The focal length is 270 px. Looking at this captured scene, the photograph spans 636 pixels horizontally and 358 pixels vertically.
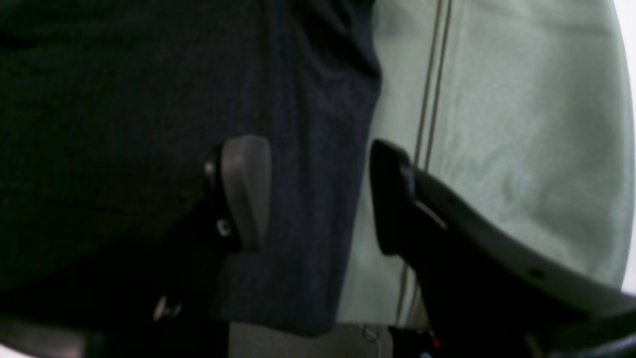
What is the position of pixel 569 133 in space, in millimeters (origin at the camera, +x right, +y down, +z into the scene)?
(200, -37, 215)

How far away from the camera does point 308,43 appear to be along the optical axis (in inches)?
8.02

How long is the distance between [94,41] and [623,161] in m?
0.417

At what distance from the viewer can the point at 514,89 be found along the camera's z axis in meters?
0.216

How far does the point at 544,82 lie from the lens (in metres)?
0.219

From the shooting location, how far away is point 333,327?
18.7cm

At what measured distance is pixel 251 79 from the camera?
0.665ft

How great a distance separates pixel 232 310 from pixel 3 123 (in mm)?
206

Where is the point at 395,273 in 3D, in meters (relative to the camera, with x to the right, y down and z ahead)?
(0.055, 0.067, 0.194)

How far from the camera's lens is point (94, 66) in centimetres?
19.5

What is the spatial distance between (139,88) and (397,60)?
0.635 feet

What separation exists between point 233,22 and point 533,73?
24.1 cm

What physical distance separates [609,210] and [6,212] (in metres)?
0.438

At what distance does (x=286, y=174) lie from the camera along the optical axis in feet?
0.651

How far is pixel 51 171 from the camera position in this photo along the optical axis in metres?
0.186

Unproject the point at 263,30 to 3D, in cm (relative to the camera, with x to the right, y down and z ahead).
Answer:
(-4.2, -11.3, 20.5)

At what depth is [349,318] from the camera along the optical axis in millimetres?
188

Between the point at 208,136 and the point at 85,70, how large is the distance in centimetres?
10.0
